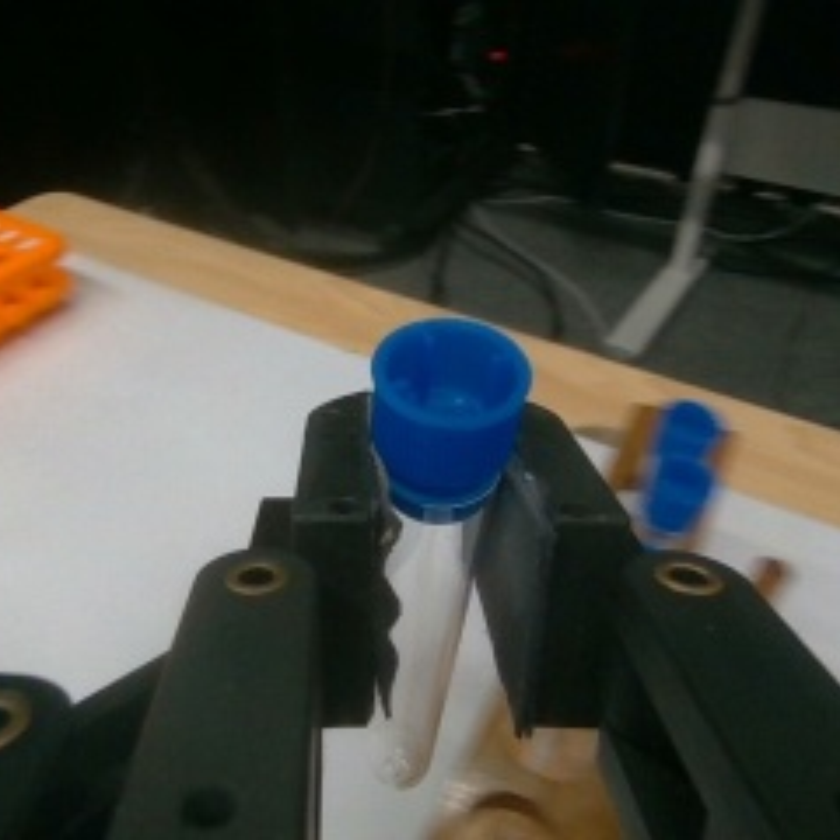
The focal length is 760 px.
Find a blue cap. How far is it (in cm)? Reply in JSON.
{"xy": [680, 484], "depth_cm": 19.5}
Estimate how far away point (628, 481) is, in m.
0.245
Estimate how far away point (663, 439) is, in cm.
20.8
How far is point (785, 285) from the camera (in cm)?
165.0
